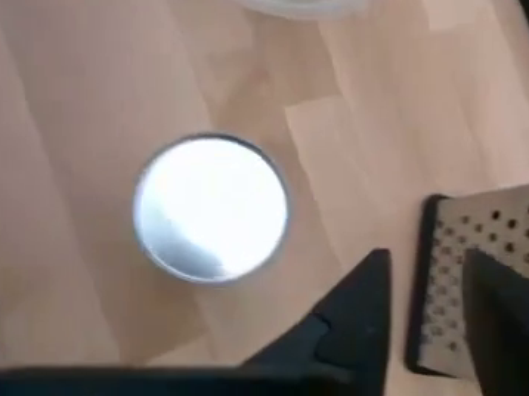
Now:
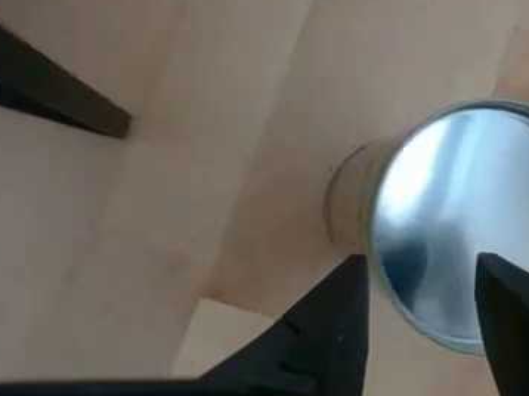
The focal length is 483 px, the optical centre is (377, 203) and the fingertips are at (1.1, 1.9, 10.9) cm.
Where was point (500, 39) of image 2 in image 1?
[185, 71]
